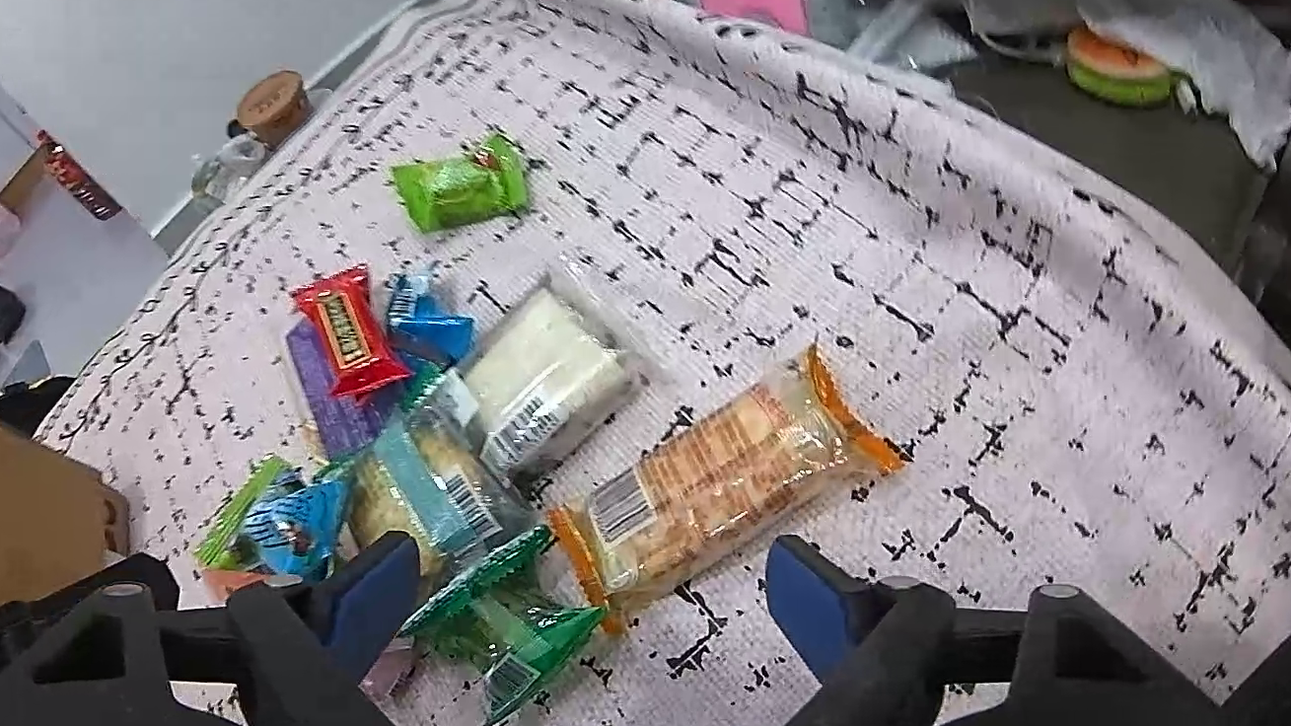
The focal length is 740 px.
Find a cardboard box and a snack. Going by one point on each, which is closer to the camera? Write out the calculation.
Cardboard box: pixel (14, 520), depth ~ 25.7 cm
Snack: pixel (769, 449), depth ~ 20.5 cm
Comparison: 20.5 < 25.7
Answer: snack
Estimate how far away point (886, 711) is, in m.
0.062
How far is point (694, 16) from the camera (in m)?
0.277
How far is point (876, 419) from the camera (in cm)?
22.2
